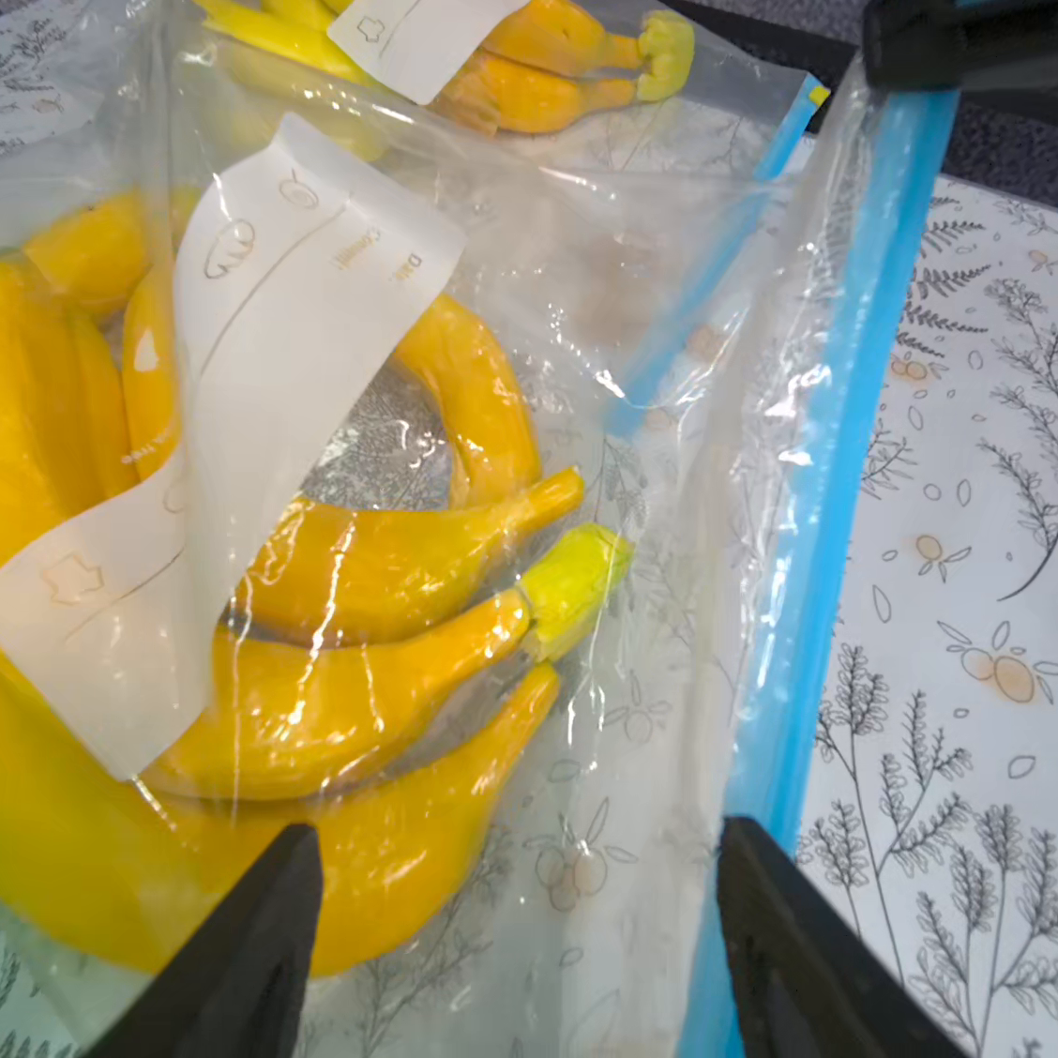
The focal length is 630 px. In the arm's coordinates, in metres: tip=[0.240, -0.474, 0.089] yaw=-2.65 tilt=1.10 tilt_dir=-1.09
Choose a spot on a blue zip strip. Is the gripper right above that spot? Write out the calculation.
Blue zip strip: at (859, 399)
Going straight down, the gripper lands at: (506, 901)
Gap right in the image ≈ 0.061 m
Gap up in the image ≈ 0.061 m
Image right, in the arm's axes = (cos(yaw), sin(yaw)) = (cos(-2.65), sin(-2.65)) = (-0.882, -0.472)
Image up, in the arm's axes = (-sin(yaw), cos(yaw)) = (0.472, -0.882)
Move = gap right × image right + gap up × image up = 0.061 × (-0.882, -0.472) + 0.061 × (0.472, -0.882) = (-0.025, -0.083) m
New position = tip + move = (0.240, -0.474) + (-0.025, -0.083) = (0.215, -0.557) m
Length of the move = √((-0.025)² + (-0.083)²) = 0.087 m
Lined up (within 0.02 m)? 0.087 ≥ 0.02, so no
